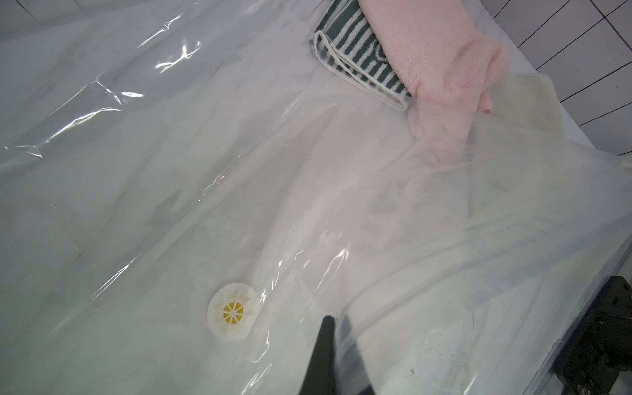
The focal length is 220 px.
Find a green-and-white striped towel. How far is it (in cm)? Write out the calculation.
Location: (347, 48)
Edge pixels: (335, 73), (381, 47)
Size in pixels = sqrt((381 - 335)**2 + (73 - 47)**2) = 53 px
True size ~ 8.0 cm
Depth = focal length * true size / size in pixels = 220 * 8.0 / 53 = 33.2 cm
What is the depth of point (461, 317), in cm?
29.2
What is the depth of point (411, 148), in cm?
32.8
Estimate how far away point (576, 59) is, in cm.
40.6
